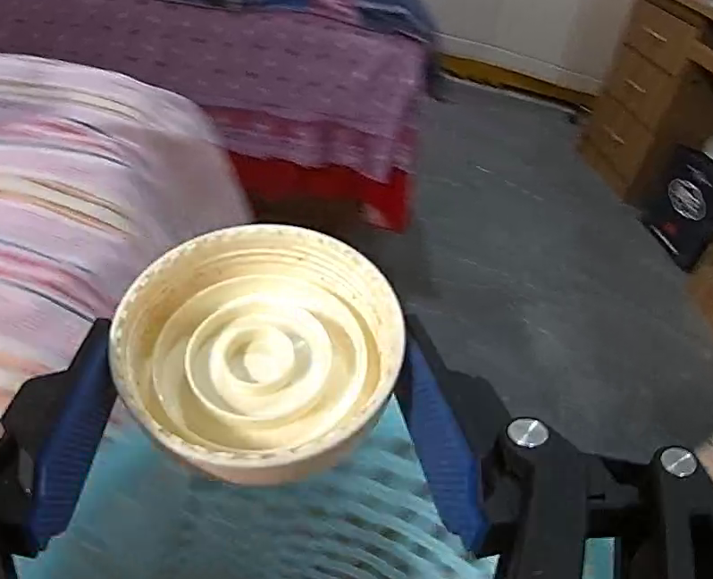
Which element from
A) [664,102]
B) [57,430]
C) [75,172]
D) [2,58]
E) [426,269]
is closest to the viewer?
[57,430]

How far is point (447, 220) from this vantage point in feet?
4.558

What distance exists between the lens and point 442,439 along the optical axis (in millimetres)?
92

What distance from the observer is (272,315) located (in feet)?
0.404

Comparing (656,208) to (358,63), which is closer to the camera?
(358,63)

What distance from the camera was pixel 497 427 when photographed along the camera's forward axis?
3.48 inches

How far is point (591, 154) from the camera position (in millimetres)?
1976

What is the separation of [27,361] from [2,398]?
0.072 ft

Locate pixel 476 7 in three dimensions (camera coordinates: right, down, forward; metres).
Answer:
(0.571, -1.189, 2.148)

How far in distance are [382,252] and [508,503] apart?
113.7 centimetres

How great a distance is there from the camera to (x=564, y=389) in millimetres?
1040

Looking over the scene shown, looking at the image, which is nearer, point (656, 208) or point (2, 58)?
point (2, 58)

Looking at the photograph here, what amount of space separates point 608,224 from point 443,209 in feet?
2.065

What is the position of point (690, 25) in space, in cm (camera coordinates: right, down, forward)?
(114.5, -76.7, 141.6)

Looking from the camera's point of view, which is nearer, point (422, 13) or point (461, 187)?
point (422, 13)

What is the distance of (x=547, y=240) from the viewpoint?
4.771 feet

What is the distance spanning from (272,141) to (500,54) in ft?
5.950

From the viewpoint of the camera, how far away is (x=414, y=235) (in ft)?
4.263

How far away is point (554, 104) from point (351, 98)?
191.9 centimetres

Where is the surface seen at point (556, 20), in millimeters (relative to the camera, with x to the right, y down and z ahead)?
(977, -1170, 2218)

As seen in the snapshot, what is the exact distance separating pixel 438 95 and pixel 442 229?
0.472 meters

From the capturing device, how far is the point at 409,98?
34.21 inches

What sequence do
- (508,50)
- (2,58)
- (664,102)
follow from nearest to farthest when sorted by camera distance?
(2,58) → (664,102) → (508,50)
